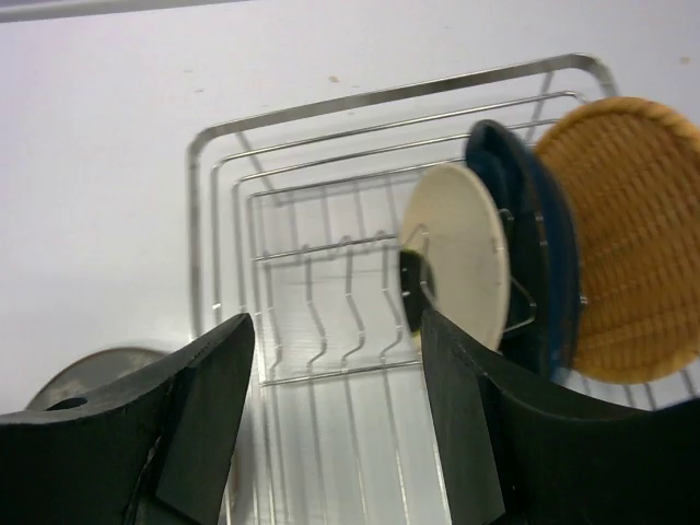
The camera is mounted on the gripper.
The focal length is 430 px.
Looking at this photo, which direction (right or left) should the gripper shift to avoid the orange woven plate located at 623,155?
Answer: left
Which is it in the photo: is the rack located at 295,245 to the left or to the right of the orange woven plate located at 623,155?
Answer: left
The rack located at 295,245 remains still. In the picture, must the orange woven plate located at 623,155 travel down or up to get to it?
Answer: down
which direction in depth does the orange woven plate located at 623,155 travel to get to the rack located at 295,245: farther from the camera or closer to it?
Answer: farther
